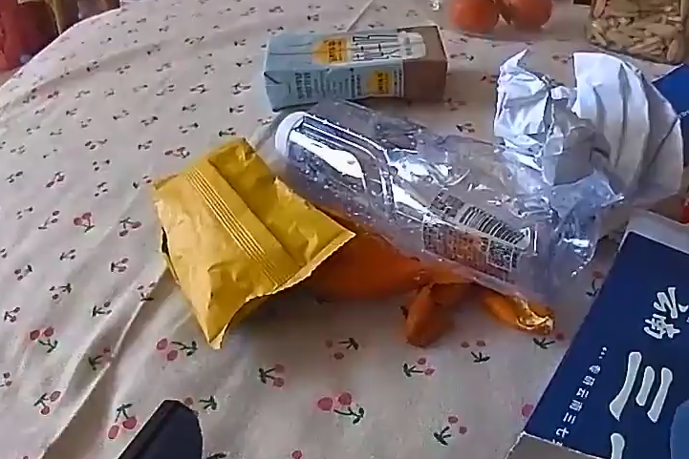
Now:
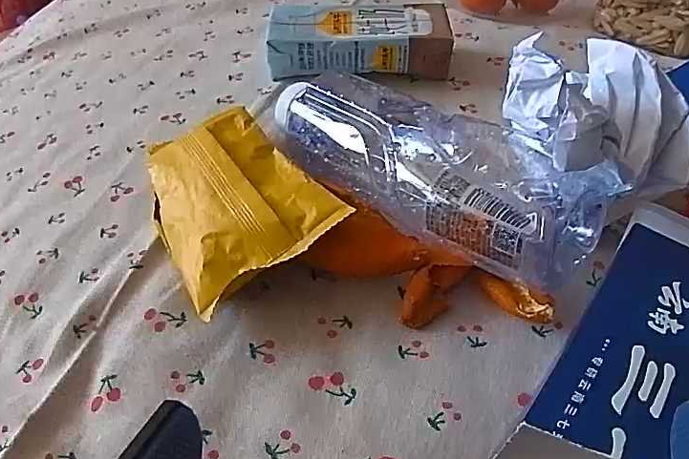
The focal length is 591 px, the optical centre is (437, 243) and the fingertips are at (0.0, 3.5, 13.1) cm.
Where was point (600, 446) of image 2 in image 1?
[600, 451]
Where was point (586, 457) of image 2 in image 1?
out of view
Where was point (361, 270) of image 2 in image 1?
[364, 292]
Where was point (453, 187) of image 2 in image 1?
[448, 207]
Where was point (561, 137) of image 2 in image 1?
[549, 151]
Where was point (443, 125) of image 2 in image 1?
[438, 146]
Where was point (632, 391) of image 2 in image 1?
[629, 397]
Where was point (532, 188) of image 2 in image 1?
[526, 203]
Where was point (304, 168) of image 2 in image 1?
[304, 196]
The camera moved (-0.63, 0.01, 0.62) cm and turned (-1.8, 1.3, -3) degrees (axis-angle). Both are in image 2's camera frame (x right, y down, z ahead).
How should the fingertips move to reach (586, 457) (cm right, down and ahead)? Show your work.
In image 1: out of view, so can't triangulate
Depth: about 16.4 cm
Right of the camera: about 4.4 cm
Down from the camera: about 6.4 cm
Offset = (right, down, depth) - fingertips = (4.4, 6.4, 16.4) - (0.0, 3.5, 13.1) = (4.4, 2.9, 3.3) cm
Would closing now pinch that exact spot? no
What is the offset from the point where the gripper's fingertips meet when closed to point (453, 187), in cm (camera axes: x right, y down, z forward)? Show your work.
In image 1: (448, 207)
Lens distortion: small
With the camera's turn undone = (448, 207) rotated by (1.8, -1.3, 3) degrees = (437, 189)
Disparity in x = 437 - 453 = -16 px
Pixels from centre = 437 - 437 = 0 px
Depth = (focal length * move right - pixels from centre * move ahead) / disparity = (591 * (-0.63) - 0 * 0.62) / (-16) = (-372.33 - 0) / (-16) = -372.33 / (-16) = 23.3 cm
Right of the camera = (x - centre x) * depth / focal length = (453 - 437) * 23.3 / 591 = 0.6 cm
Down from the camera = (y - centre y) * depth / focal length = (187 - 243) * 23.3 / 591 = -2.2 cm
Offset = (right, down, depth) - fingertips = (0.6, -2.2, 23.3) - (0.0, 3.5, 13.1) = (0.6, -5.7, 10.2) cm
Would closing now pinch that exact spot? no
